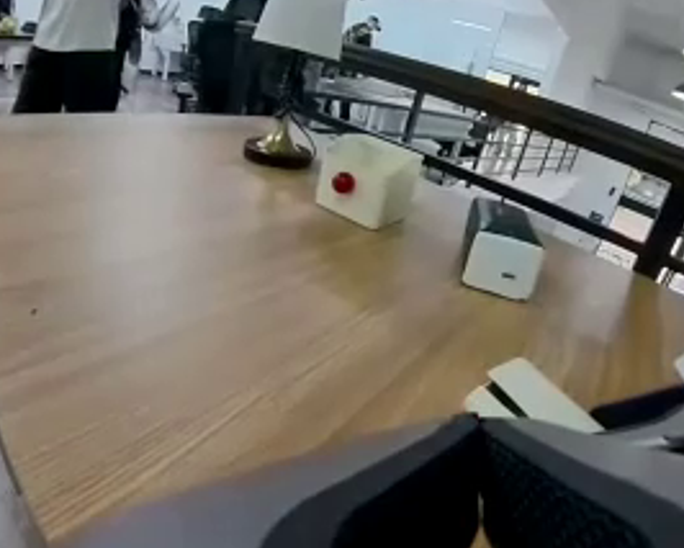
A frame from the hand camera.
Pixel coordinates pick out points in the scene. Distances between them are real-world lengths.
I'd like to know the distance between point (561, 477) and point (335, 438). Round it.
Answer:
19 cm
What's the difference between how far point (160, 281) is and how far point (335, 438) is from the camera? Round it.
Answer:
11 cm
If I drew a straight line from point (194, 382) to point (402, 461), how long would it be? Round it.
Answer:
22 cm
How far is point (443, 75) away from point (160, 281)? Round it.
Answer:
81 cm
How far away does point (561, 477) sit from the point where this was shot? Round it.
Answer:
7 cm
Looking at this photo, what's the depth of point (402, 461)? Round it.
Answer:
9 cm
